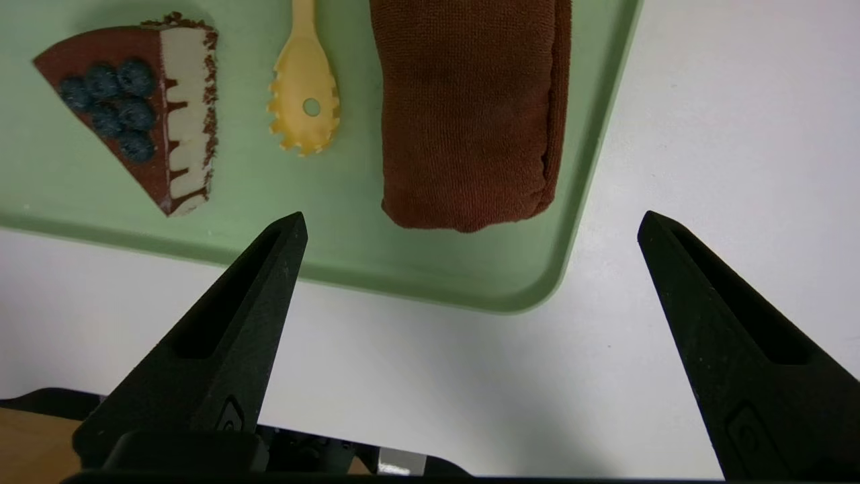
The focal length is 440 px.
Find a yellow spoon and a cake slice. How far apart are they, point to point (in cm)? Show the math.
Yellow spoon: at (306, 103), depth ≈ 23.4 cm
Cake slice: at (130, 74), depth ≈ 19.5 cm
Offset in the image plane ≈ 6.9 cm
Depth offset = 23.4 − 19.5 = 3.9 cm
Distance = √(offset in the image plane² + depth offset²) = √(6.9² + 3.9²) = 7.9 cm
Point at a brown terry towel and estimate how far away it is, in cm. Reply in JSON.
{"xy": [473, 52], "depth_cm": 17.5}
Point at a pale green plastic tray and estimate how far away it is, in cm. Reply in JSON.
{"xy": [72, 197], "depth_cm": 27.5}
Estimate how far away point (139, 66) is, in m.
0.19
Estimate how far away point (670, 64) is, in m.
0.22
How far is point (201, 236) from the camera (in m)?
0.28
